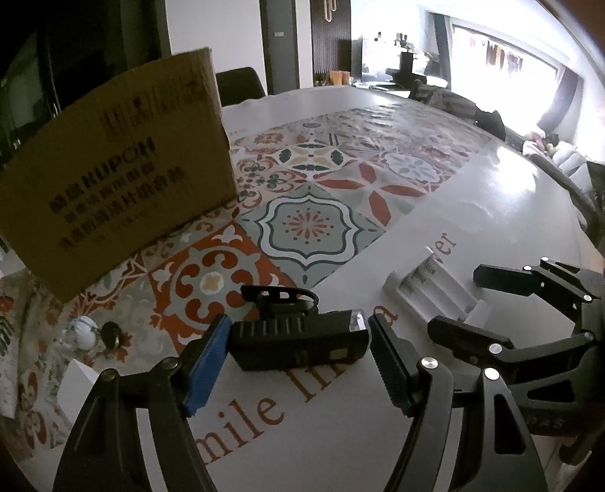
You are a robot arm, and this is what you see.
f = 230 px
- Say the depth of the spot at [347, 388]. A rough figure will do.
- It's about 4 in away.
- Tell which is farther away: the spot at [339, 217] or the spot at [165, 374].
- I think the spot at [339, 217].
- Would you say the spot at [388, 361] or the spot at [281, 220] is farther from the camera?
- The spot at [281, 220] is the more distant one.
